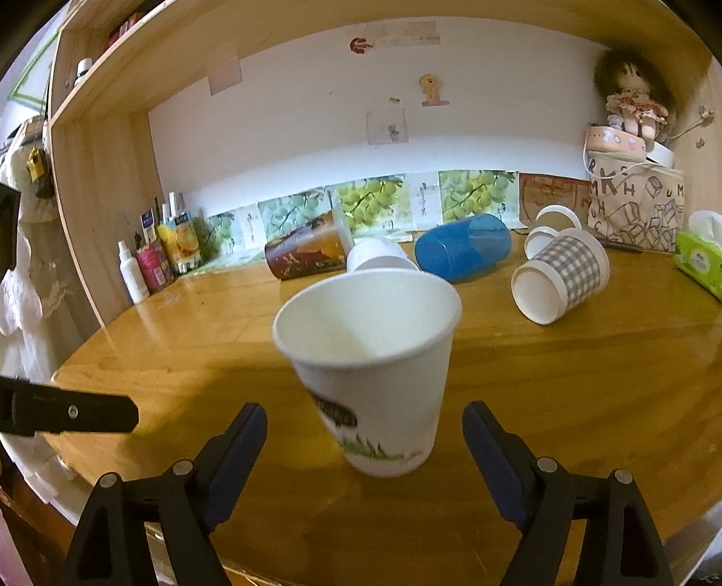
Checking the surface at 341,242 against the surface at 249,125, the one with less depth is the surface at 341,242.
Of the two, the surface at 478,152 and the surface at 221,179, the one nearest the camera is the surface at 478,152.
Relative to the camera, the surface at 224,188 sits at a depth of 56.8cm.
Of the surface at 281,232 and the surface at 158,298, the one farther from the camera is the surface at 281,232.
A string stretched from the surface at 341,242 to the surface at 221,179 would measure 39.4cm.
